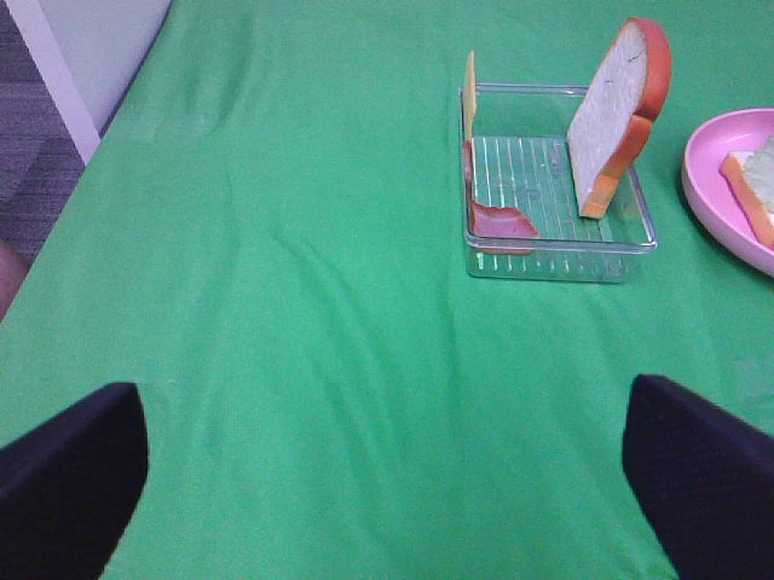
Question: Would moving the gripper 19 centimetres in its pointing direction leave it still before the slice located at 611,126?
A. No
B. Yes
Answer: B.

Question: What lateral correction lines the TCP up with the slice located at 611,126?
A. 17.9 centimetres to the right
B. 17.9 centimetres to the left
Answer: A.

